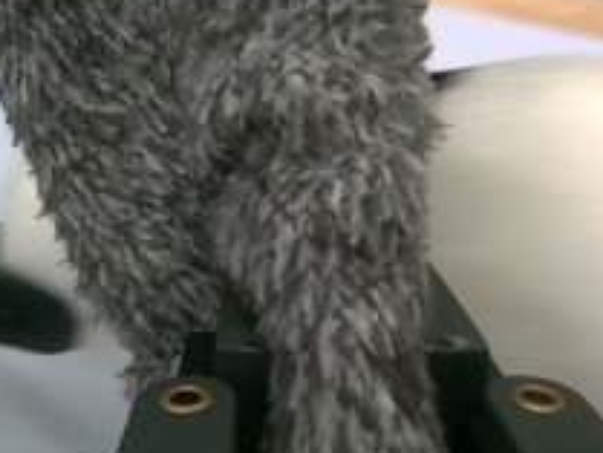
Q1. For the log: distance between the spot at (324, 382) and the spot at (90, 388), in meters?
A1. 0.228

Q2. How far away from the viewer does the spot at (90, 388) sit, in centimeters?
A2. 26.8

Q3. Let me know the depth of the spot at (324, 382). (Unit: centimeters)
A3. 6.8

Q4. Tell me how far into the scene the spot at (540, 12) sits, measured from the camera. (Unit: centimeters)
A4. 40.7

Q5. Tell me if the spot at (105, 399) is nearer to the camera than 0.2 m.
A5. No

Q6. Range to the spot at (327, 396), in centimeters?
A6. 6.8

